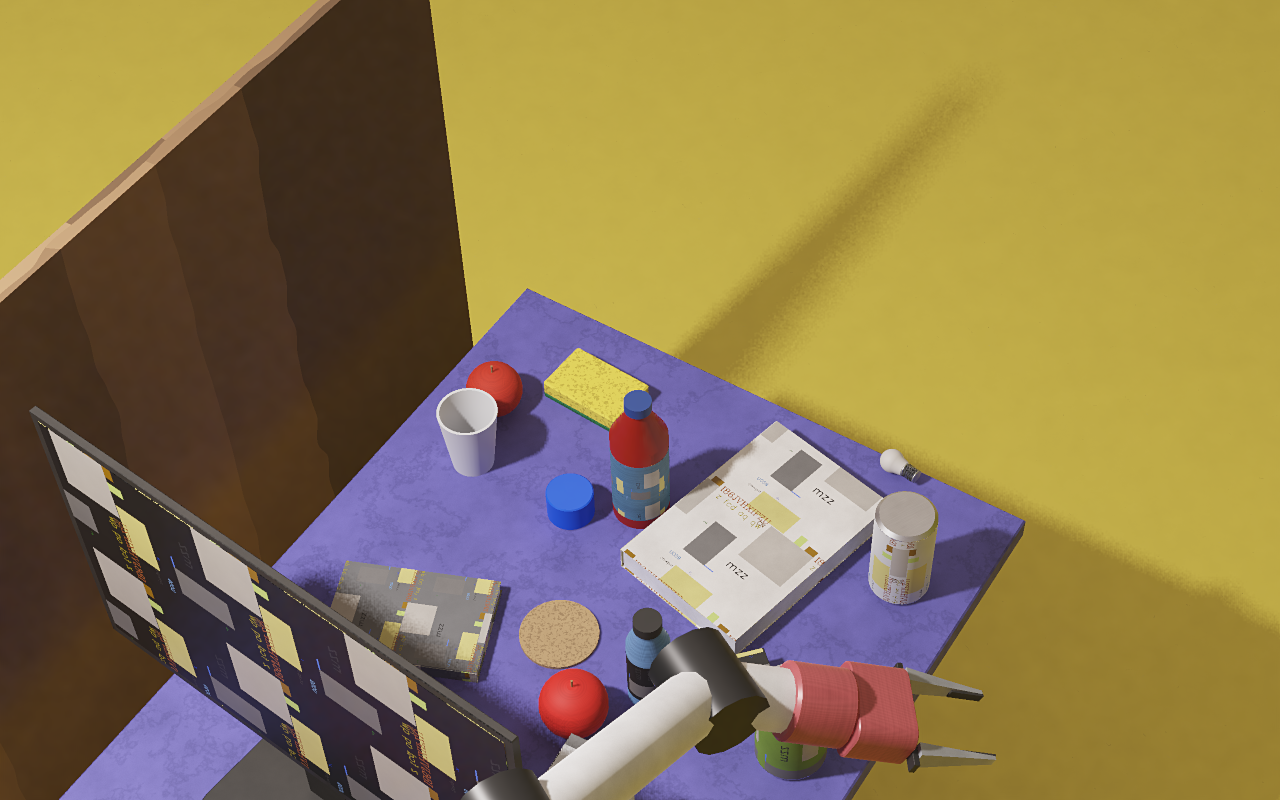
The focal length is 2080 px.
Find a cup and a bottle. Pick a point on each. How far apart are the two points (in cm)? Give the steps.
Cup: at (469, 429), depth ≈ 237.1 cm
Bottle: at (639, 462), depth ≈ 221.7 cm
Gap across the image ≈ 19.7 cm
Depth gap = 237.1 - 221.7 = 15.4 cm
Distance = sqrt(gap across the image^2 + depth gap^2) = sqrt(19.7^2 + 15.4^2) = 25.0 cm
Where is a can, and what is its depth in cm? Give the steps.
Location: (903, 547)
Edge pixels: (872, 543), (933, 552)
Apparent size = sqrt((933 - 872)^2 + (552 - 543)^2) = 62 px
True size ≈ 6.3 cm
Distance = focal length * true size / apparent size = 2080 * 6.3 / 62 = 211.4 cm
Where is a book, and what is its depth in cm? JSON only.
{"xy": [754, 536], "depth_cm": 225.9}
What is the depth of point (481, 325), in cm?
332.4
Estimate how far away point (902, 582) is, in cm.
219.9
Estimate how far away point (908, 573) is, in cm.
218.7
